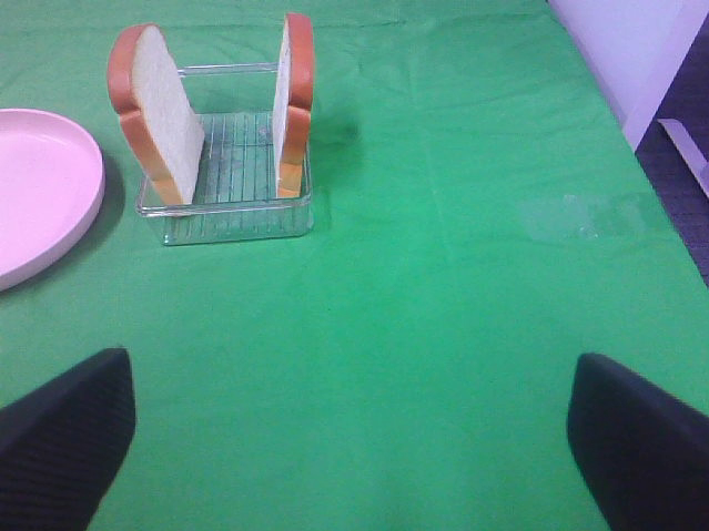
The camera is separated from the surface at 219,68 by 53.1 centimeters.
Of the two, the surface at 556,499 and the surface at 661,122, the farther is the surface at 661,122.
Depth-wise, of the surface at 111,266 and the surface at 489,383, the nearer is the surface at 489,383.
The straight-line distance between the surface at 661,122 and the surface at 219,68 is 148.3 centimeters.
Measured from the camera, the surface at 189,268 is 43.6 centimeters away.
